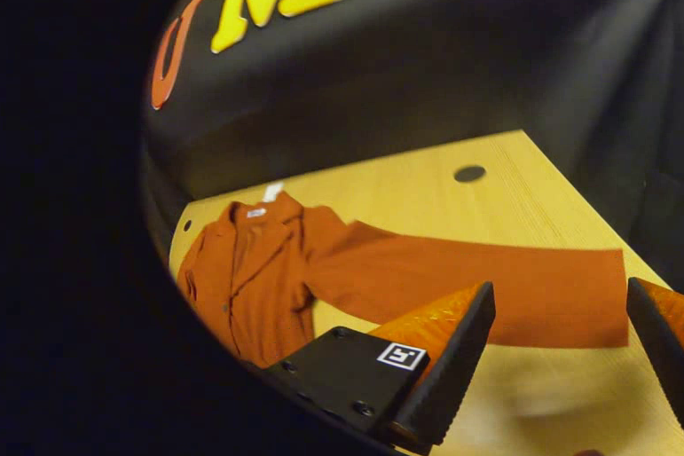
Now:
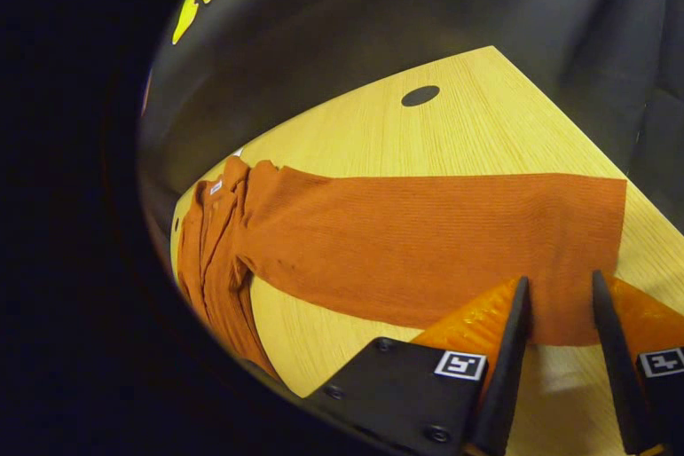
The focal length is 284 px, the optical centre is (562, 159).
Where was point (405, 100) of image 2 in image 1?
[456, 176]
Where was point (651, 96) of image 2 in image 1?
[651, 173]
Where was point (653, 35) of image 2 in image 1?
[656, 122]
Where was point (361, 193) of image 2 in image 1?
[435, 250]
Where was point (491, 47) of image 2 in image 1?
[522, 132]
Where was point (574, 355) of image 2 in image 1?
[599, 354]
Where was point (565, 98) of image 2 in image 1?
[578, 174]
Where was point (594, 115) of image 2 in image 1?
[602, 189]
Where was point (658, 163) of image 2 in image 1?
[655, 231]
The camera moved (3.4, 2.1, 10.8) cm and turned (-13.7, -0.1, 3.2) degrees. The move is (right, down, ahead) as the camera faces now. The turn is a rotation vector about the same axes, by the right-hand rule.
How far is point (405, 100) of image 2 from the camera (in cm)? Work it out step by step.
Match in image 1: (456, 176)
Lens distortion: too large to triangulate
Depth by eye ~ 33.4 cm
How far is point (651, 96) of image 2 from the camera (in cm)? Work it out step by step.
Match in image 1: (651, 173)
Lens distortion: too large to triangulate
Depth by eye ~ 63.9 cm
